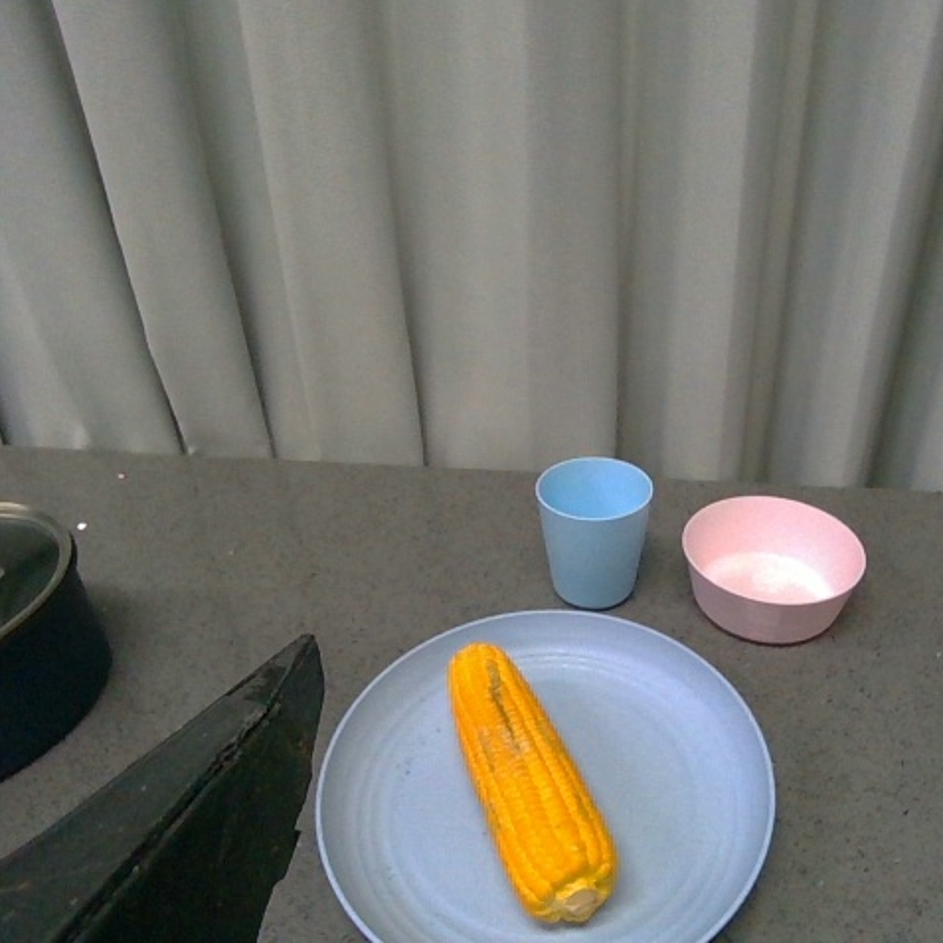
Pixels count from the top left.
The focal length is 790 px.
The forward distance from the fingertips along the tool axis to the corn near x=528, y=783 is 0.163m.
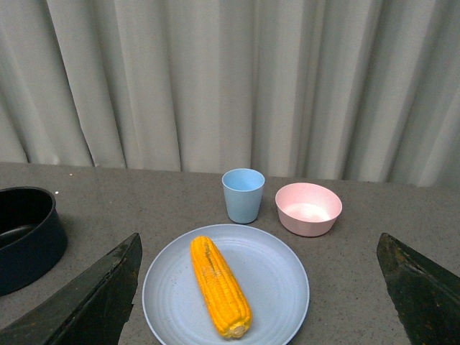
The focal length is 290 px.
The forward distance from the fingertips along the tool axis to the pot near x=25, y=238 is 0.221m.
